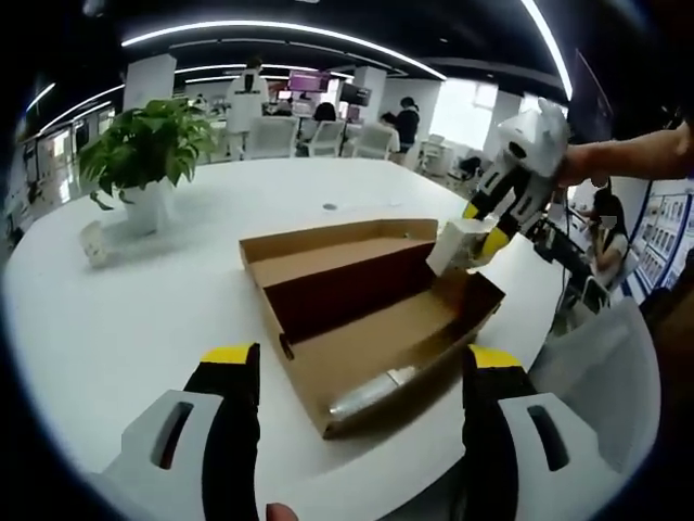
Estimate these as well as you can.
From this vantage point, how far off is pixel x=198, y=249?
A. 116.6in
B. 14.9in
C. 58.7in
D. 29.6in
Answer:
B. 14.9in
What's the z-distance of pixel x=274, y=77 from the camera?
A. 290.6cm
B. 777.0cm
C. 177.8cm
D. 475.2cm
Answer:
D. 475.2cm
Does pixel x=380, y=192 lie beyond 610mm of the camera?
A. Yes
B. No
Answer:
A. Yes
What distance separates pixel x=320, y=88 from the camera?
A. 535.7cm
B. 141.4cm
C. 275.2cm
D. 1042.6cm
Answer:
C. 275.2cm
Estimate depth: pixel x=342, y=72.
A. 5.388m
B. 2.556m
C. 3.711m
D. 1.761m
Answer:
A. 5.388m
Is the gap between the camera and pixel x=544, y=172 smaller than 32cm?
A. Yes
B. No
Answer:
A. Yes
